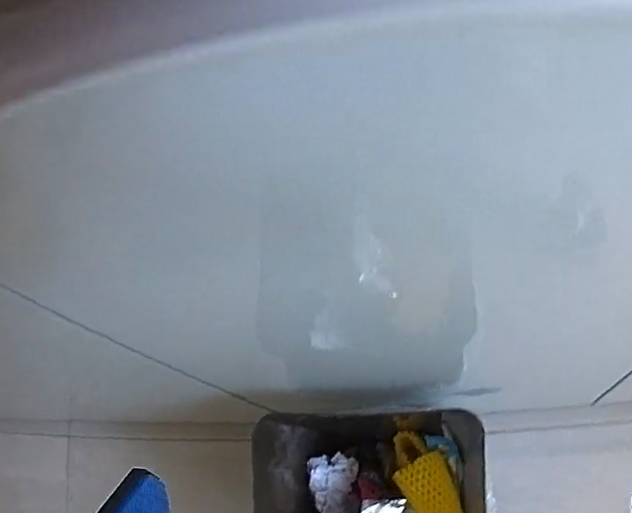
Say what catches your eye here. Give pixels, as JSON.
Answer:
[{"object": "yellow foam net", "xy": [433, 497]}]

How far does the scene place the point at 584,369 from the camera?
45.1 centimetres

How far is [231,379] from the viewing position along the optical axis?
1.551ft

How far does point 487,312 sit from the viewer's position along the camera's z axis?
294 millimetres

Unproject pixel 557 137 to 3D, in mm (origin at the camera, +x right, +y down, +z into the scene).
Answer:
(64, -34, 146)

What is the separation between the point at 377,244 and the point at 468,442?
0.316 m

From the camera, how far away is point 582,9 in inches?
3.92

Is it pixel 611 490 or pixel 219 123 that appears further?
pixel 611 490

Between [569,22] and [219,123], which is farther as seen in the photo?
[219,123]

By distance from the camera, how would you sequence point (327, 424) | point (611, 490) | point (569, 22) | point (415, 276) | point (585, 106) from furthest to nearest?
1. point (611, 490)
2. point (327, 424)
3. point (415, 276)
4. point (585, 106)
5. point (569, 22)

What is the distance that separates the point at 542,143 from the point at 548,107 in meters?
0.017

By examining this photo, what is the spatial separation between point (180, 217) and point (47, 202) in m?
0.048

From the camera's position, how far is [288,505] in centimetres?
53.4

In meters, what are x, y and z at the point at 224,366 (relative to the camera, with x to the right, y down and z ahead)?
(-0.070, 0.082, 0.428)

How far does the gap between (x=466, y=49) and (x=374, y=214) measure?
85 millimetres

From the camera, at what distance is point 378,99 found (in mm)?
135

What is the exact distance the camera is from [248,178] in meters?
0.174

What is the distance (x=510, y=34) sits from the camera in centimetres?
11.0
